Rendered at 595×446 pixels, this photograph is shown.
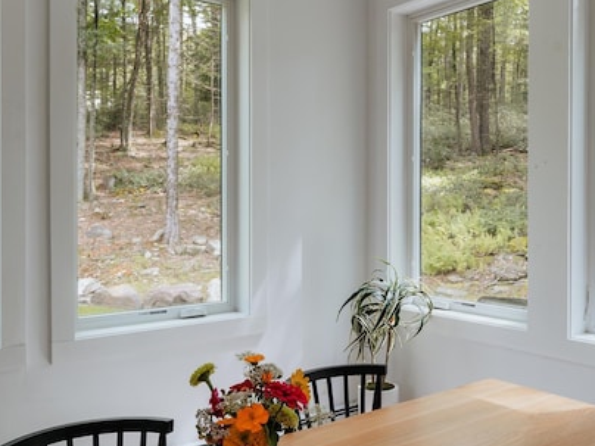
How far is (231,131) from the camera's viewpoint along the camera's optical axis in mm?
3029

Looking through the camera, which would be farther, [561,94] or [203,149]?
[203,149]

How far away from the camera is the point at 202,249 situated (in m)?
2.94

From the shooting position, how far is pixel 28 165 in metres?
2.35

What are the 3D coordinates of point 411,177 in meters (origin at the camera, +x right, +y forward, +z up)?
(0.62, 3.32, 0.25)

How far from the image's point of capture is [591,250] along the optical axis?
2509mm

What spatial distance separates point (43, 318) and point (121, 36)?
1.26 m

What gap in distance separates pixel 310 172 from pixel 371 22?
925 mm

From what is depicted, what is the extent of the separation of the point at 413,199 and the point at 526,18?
105 centimetres

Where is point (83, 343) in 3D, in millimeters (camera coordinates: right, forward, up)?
(-866, 2448, -489)

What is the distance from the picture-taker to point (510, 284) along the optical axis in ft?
9.28

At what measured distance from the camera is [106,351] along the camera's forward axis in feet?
8.21

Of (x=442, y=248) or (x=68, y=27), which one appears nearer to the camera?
(x=68, y=27)

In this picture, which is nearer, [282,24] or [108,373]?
[108,373]

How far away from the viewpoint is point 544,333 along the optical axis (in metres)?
2.55

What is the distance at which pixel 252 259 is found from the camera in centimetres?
295

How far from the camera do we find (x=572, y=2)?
2.47 metres

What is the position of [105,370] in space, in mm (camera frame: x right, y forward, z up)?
(-803, 2529, -616)

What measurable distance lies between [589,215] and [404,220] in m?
1.04

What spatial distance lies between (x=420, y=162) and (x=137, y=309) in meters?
1.66

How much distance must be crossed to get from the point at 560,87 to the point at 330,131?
1183 millimetres
